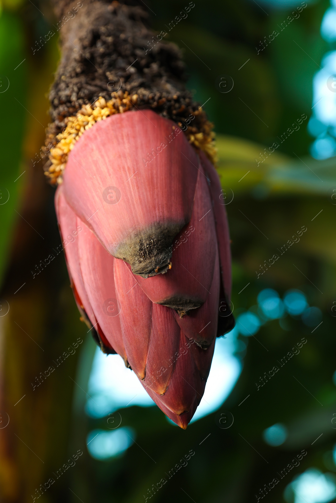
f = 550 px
Depth reading at the cream colored florets? Give it in cm. Tell me briefly. Roughly 29.5 centimetres from the viewpoint.
Camera distance of point 182,384? Give it in cm. Tell me briefly. Maybe 26.2 centimetres.
Estimate depth: point 108,181. Give it in cm. Tell me briefly. Around 27.4 centimetres.
Find the depth of point 200,331. Give it in cm. Tell me briefly. Roughly 26.4 centimetres.
How far is it from the cream colored florets at pixel 100,115 over to point 200,331? Give it in cm. Tell me briefly. Somewhere around 12.8 centimetres.
Where along the depth axis is point 134,124, counting from the camera? Give it in cm. Tell me briefly. 28.9 centimetres from the camera.
what is distance between point 108,181 and point 182,384
Give it in cm. Answer in a sentence. It comes to 10.6 centimetres.
